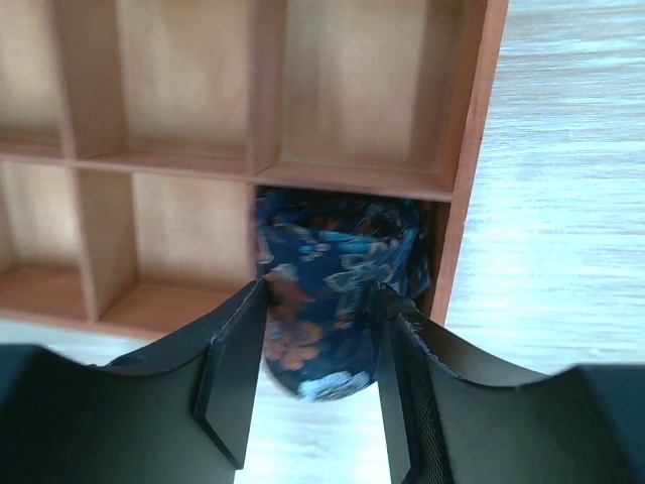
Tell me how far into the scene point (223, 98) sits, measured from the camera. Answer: ~7.7 inches.
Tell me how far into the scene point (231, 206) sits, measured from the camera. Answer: ~8.4 inches.
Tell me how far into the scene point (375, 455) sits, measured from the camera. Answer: ~10.5 inches.
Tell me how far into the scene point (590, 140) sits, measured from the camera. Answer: ~7.2 inches.
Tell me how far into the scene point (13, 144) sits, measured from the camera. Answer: ~7.9 inches.
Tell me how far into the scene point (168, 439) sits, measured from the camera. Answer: ~2.3 inches.
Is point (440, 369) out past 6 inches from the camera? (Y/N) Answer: N.
